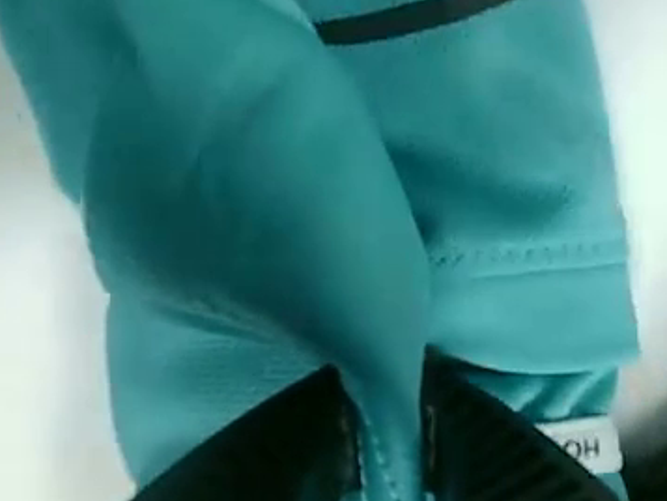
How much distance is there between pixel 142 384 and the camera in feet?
0.518

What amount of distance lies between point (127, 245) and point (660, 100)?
9.7cm

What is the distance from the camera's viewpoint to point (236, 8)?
0.434 ft

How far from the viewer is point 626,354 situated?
5.75 inches

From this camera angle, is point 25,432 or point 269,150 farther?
point 25,432

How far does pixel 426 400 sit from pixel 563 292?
0.107ft

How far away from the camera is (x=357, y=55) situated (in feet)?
0.437

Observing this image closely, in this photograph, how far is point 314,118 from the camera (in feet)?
0.434

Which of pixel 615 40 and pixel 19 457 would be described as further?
pixel 19 457

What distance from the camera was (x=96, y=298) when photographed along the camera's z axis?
16.4cm

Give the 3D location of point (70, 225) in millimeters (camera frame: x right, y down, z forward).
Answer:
(-47, -5, 159)

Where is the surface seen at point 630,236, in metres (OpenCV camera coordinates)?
(0.057, -0.003, 0.157)

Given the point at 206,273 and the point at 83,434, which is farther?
the point at 83,434

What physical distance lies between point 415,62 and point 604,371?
6.4 cm

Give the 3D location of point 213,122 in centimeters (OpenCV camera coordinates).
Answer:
(-1.8, -2.0, 13.5)

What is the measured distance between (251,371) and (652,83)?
0.088 meters

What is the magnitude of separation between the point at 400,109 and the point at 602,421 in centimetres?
6.6

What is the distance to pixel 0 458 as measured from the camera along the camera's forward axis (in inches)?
6.96

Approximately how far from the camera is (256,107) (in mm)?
133

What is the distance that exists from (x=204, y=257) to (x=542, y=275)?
5.7cm

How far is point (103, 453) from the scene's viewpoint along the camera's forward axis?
176 millimetres
